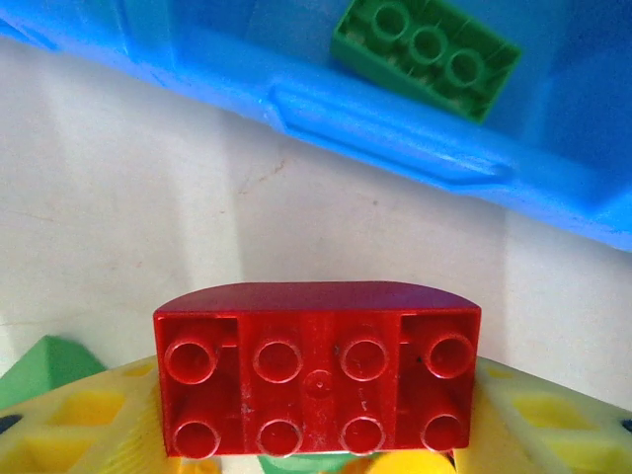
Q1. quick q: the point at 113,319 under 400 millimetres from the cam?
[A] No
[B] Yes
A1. B

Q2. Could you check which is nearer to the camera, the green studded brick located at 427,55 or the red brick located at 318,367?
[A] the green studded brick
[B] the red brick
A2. B

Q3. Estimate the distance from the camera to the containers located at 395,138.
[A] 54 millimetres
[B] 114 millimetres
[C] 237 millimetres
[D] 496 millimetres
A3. B

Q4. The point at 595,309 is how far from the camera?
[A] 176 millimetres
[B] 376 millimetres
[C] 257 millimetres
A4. A

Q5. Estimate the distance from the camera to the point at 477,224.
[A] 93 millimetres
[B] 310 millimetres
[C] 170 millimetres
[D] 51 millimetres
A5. C

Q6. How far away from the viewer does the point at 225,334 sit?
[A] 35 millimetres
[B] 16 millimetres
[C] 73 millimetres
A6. C

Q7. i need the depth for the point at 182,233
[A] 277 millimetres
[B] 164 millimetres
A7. B

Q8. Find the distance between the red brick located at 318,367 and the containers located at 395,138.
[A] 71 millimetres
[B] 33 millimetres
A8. A

